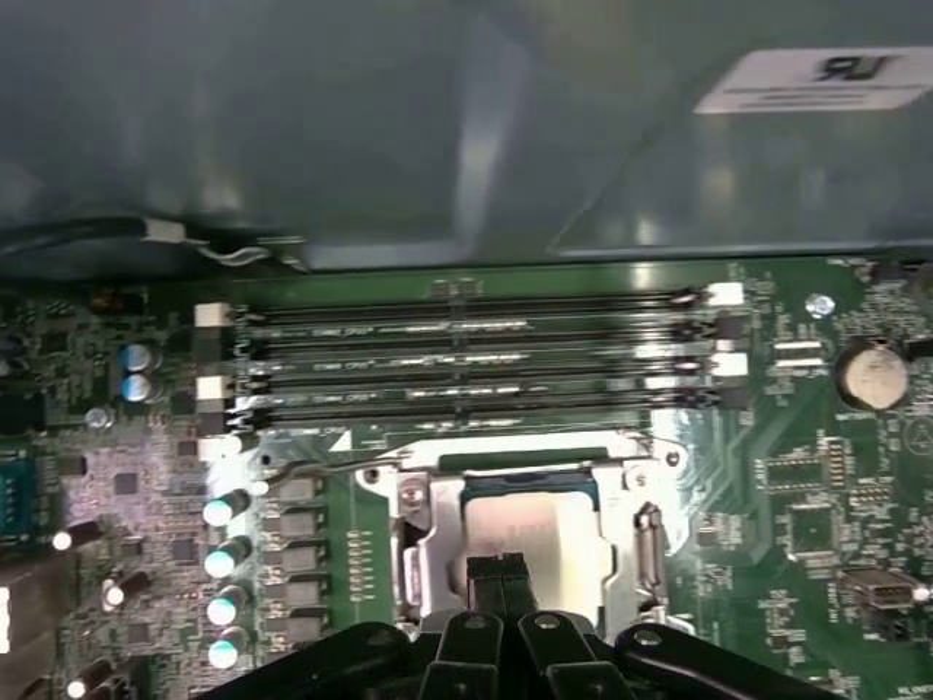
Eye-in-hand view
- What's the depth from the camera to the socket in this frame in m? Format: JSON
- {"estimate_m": 0.172}
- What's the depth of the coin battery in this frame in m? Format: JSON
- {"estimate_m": 0.181}
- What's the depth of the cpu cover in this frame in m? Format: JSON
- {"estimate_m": 0.175}
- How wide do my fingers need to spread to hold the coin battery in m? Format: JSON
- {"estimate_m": 0.023}
